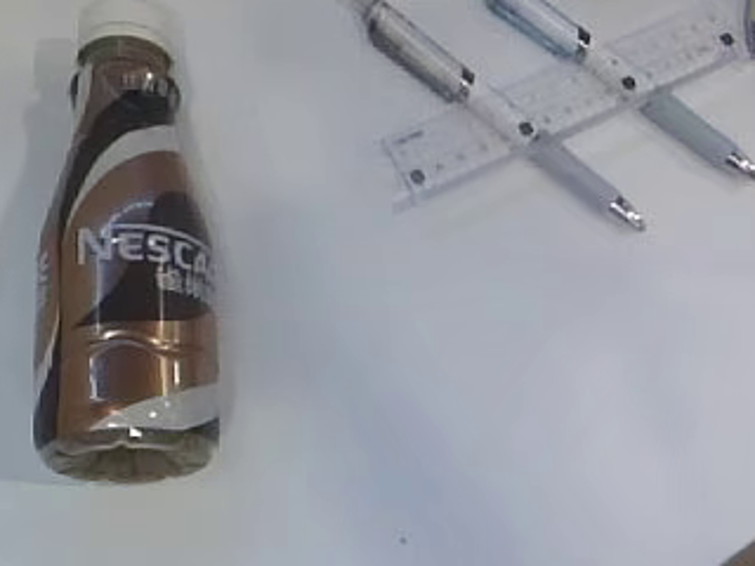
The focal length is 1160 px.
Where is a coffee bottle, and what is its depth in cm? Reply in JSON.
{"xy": [128, 357], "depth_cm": 34.8}
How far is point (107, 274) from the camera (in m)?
0.355
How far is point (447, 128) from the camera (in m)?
0.445
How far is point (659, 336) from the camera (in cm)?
44.5
